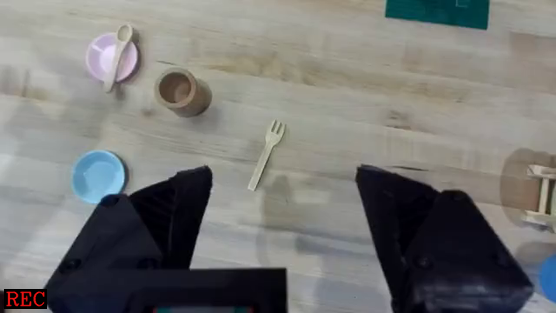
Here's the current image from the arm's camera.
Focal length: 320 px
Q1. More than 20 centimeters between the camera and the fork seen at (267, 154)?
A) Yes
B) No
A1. A) Yes

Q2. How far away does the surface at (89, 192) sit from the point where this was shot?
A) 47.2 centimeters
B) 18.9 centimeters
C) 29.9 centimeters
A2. A) 47.2 centimeters

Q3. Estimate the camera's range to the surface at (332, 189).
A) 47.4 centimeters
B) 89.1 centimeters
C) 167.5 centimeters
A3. A) 47.4 centimeters

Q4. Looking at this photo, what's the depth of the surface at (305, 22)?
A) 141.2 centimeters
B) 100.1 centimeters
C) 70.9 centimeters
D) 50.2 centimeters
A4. D) 50.2 centimeters

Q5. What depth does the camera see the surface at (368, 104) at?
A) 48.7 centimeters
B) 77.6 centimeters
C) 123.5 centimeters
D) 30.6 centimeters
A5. A) 48.7 centimeters

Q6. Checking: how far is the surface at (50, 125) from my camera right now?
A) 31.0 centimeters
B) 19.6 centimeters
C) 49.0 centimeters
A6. C) 49.0 centimeters

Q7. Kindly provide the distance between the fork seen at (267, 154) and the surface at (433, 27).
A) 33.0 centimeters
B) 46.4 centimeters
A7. A) 33.0 centimeters

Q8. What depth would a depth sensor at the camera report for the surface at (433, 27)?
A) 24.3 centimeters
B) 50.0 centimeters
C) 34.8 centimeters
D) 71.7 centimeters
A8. B) 50.0 centimeters

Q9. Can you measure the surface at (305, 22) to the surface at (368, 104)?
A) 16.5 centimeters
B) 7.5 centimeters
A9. A) 16.5 centimeters

